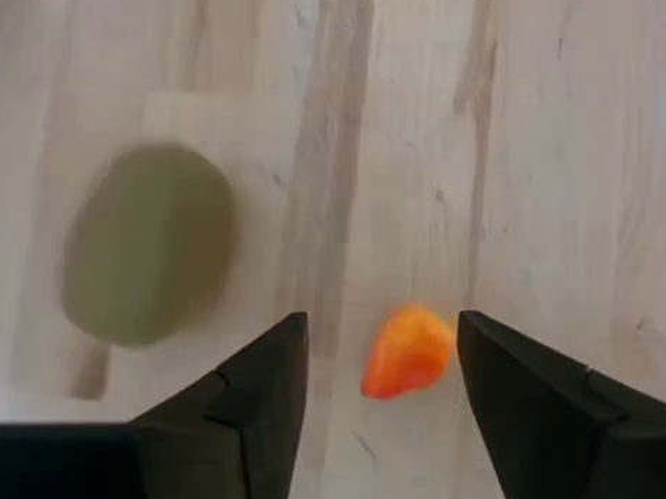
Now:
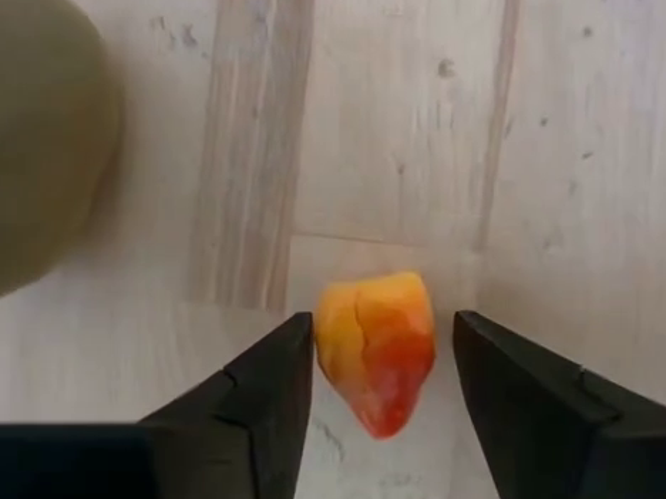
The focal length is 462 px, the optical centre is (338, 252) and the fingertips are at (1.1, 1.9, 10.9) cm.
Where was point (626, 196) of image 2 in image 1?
[563, 279]
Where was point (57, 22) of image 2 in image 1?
[197, 171]
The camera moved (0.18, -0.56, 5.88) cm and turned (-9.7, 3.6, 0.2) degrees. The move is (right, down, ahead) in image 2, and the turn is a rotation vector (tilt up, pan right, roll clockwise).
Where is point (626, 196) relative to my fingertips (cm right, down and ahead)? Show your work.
In image 1: (563, 279)
Lens distortion: small
With the camera's turn undone = (563, 279) rotated by (9.7, -3.6, -0.2) degrees = (529, 200)
Parallax in x = 529 - 626 = -97 px
Pixels from centre = 529 - 338 = 191 px
Depth = (focal length · move right - pixels from centre · move ahead) / parallax = (462 · 0.18 - 191 · 5.88) / (-97) = (83.16 - 1123.08) / (-97) = -1039.92 / (-97) = 10.7 cm
Right of the camera = (x - centre x) · depth / focal length = (626 - 338) · 10.7 / 462 = 6.7 cm
Down from the camera = (y - centre y) · depth / focal length = (196 - 252) · 10.7 / 462 = -1.3 cm
Offset = (right, down, depth) - fingertips = (6.7, -1.3, 10.7) - (1.1, 1.9, 10.9) = (5.6, -3.2, -0.2) cm
Between the fingers? no
